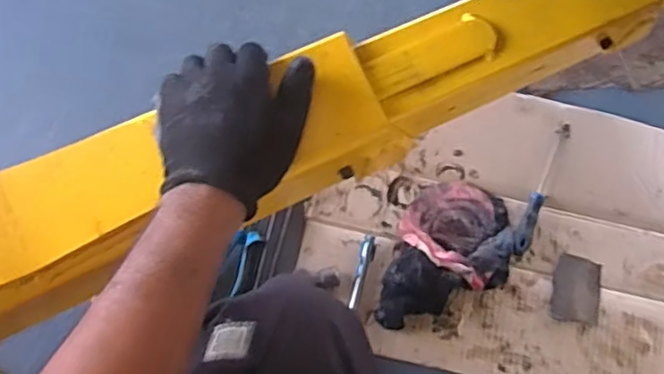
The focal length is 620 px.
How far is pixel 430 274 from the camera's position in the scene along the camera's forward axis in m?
0.847

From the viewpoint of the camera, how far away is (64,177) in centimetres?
46.3

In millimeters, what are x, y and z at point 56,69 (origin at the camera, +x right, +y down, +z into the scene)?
(-446, -191, 1006)

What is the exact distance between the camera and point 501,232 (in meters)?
0.928

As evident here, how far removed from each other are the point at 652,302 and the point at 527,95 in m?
0.365

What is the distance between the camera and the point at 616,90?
104.1 cm

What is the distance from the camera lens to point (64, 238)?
1.486ft

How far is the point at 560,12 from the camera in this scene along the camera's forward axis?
22.17 inches

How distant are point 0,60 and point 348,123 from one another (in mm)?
729

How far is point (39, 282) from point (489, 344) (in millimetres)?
640

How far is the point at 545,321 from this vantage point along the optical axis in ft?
2.963

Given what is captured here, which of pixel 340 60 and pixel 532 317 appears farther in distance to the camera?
pixel 532 317

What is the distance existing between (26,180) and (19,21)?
25.38 inches

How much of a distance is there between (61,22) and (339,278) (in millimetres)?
613

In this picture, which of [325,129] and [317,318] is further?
[317,318]

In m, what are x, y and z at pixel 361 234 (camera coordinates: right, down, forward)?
(0.043, 0.071, 0.919)

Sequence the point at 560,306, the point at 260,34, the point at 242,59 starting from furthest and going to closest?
the point at 260,34 > the point at 560,306 > the point at 242,59

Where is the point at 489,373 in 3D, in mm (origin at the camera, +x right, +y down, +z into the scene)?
(225, 266, 884)

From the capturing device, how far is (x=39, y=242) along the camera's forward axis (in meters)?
0.451

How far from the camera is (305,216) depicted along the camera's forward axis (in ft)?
3.027

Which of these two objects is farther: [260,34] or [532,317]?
[260,34]

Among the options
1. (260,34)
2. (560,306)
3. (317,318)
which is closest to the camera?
(317,318)

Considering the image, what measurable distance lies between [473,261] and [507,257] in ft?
0.173
